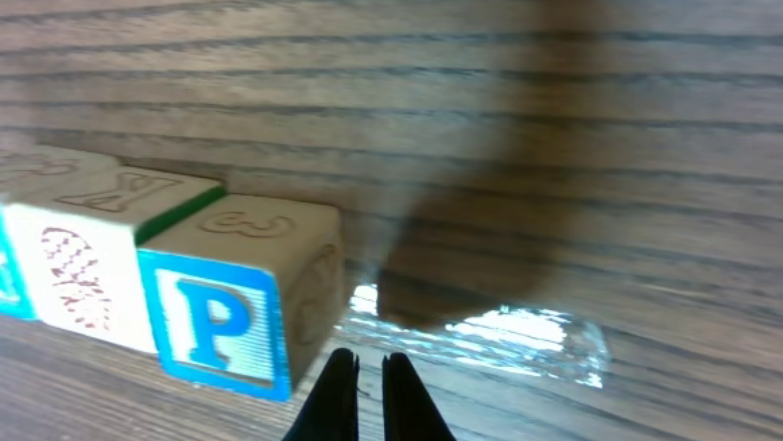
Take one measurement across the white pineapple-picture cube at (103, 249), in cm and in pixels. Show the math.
Real span ≈ 3.8 cm
Endpoints: (80, 332), (127, 167)
Span in the image = sqrt((127 - 80)^2 + (332 - 167)^2) = 172 px
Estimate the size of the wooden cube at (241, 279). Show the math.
Real span ≈ 4.2 cm
Endpoints: (241, 196), (241, 391)
Span in the image = 391 - 196 = 195 px
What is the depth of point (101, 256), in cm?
8.4
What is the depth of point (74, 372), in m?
0.16
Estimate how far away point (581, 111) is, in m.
0.08
